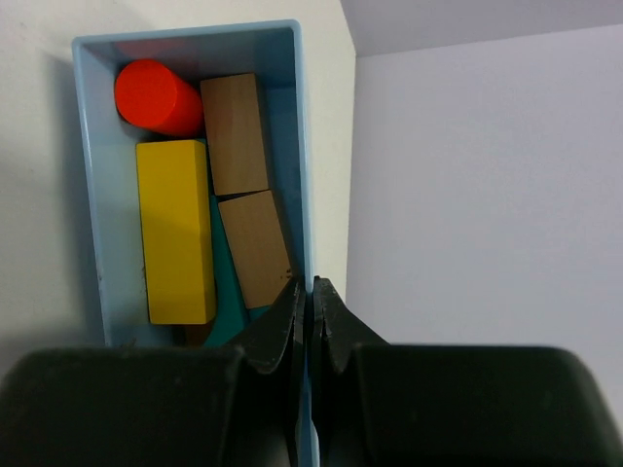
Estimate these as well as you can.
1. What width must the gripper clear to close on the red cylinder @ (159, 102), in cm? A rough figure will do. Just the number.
2
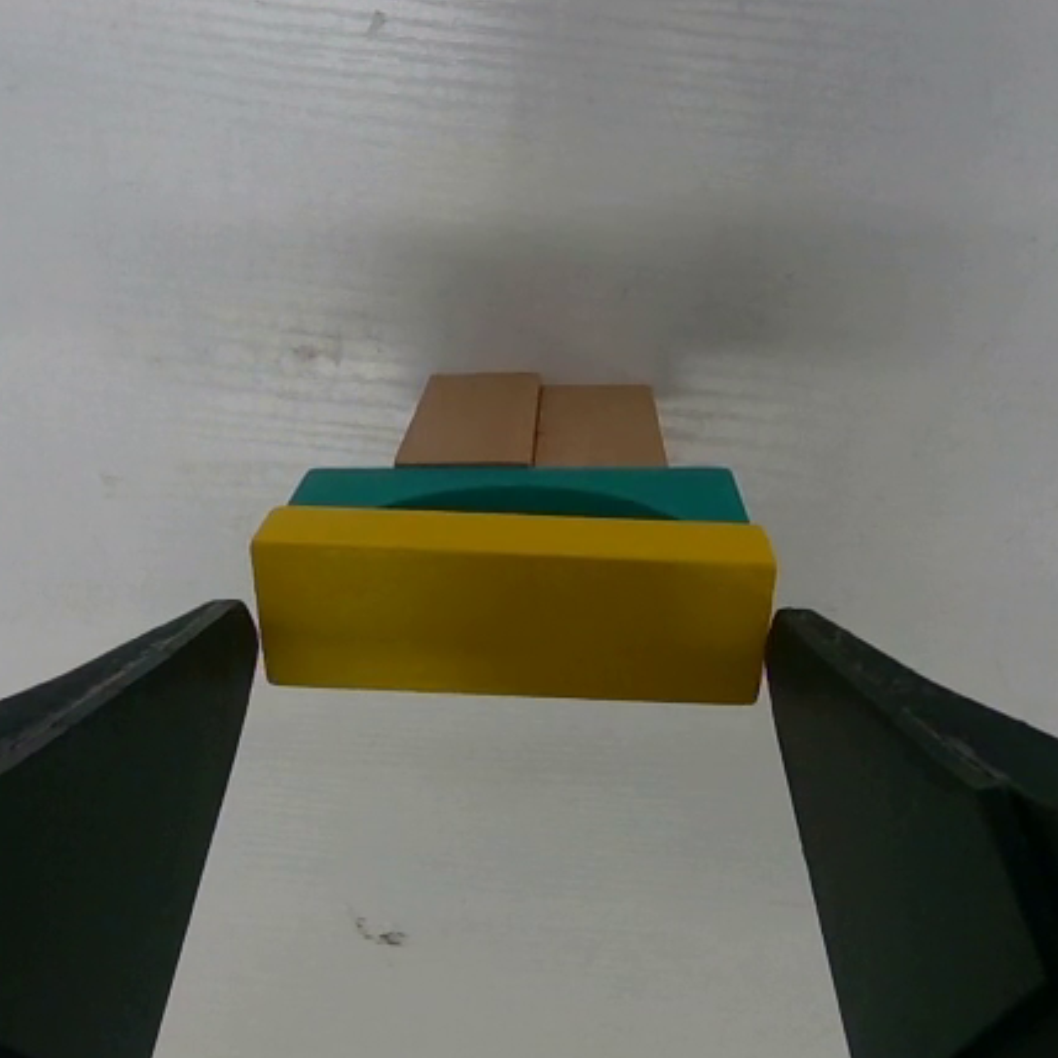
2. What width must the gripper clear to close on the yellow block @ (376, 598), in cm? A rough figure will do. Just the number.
3
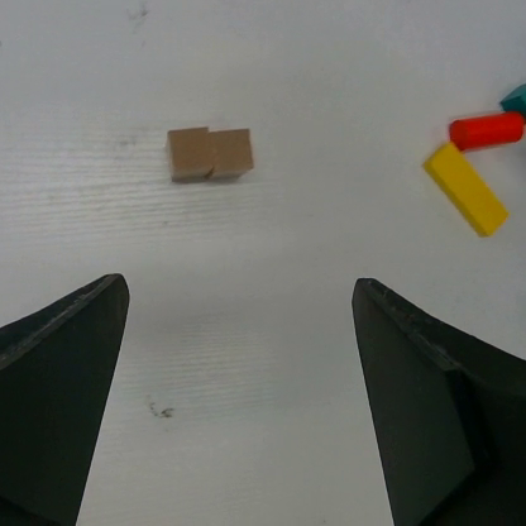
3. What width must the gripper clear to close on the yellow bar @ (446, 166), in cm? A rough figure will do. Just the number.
3
